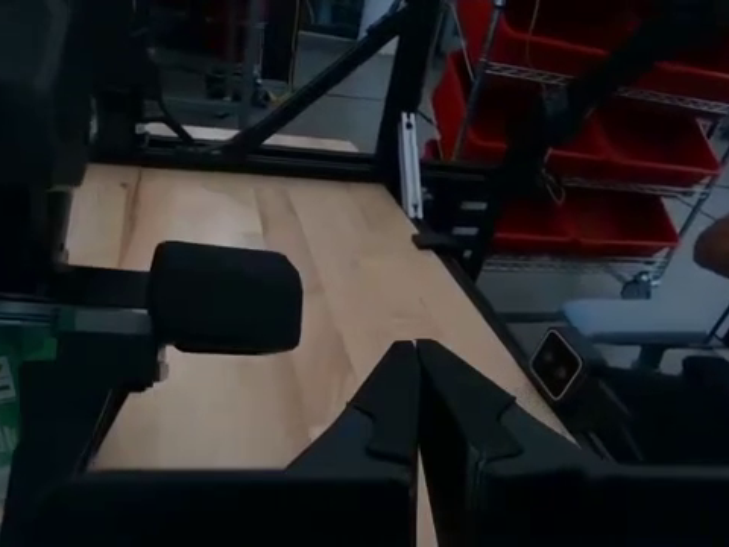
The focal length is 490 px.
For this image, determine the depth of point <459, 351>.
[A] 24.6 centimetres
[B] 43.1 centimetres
B
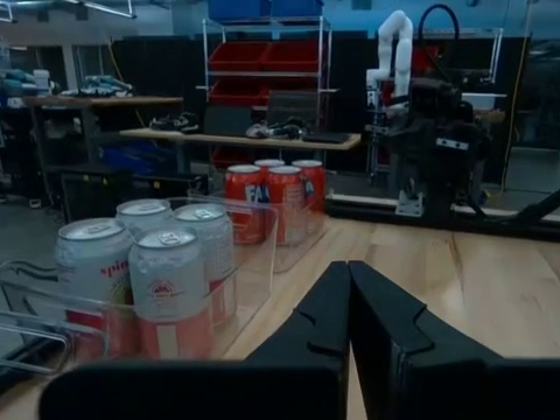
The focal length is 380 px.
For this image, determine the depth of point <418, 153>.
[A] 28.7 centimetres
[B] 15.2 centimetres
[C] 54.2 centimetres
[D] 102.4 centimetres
C
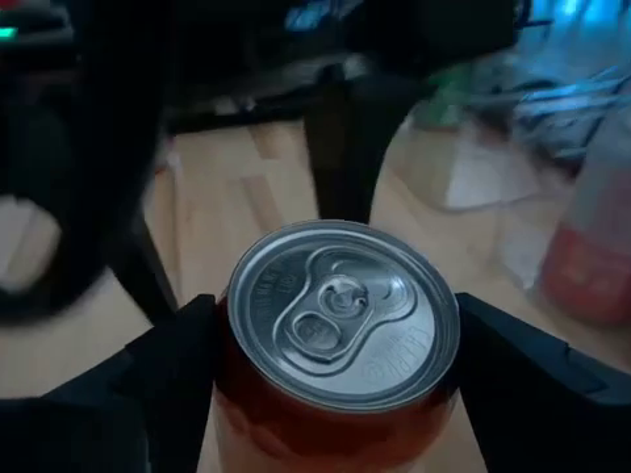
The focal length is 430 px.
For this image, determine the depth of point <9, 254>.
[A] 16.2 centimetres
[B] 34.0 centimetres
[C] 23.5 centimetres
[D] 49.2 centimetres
B
